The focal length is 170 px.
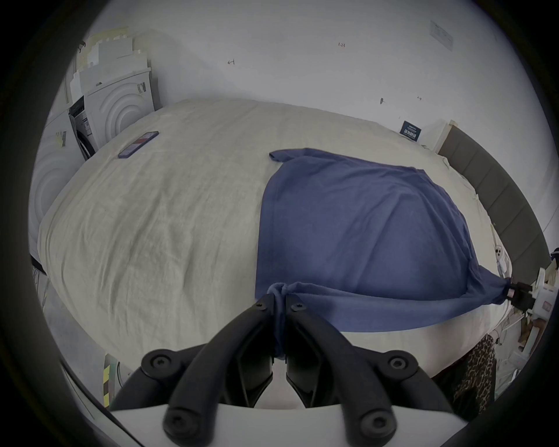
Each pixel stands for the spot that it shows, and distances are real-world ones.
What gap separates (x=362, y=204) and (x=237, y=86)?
42.41 inches

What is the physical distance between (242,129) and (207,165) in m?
0.211

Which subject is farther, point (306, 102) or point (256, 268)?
point (306, 102)

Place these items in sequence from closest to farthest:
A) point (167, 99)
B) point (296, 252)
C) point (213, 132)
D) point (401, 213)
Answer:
point (296, 252)
point (401, 213)
point (213, 132)
point (167, 99)

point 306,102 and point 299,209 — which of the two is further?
point 306,102

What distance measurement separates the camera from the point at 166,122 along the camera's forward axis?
0.512m

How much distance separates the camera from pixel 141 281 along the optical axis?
0.163 m

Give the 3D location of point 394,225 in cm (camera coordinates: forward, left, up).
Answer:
(27.6, -22.5, -0.2)

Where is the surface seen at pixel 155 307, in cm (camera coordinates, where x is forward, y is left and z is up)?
(14.9, 15.5, -10.4)

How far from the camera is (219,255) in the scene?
0.676ft

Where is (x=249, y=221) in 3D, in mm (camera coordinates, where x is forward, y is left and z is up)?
(243, 46, 4)

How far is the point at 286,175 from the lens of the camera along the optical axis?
0.294 metres

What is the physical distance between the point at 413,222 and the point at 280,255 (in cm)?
30.6

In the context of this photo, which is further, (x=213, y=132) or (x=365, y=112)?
(x=365, y=112)

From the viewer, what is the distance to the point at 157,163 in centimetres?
31.7

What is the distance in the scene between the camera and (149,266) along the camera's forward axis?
17.8cm

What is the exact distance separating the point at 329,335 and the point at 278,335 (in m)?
0.038

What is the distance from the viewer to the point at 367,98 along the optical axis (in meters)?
0.751

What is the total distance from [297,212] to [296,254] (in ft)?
0.242

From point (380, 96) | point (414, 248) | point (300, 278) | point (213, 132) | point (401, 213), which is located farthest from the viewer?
point (380, 96)

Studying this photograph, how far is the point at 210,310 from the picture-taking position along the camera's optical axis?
0.535ft

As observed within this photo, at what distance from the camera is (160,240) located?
0.205 metres

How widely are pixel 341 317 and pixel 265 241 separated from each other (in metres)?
0.136
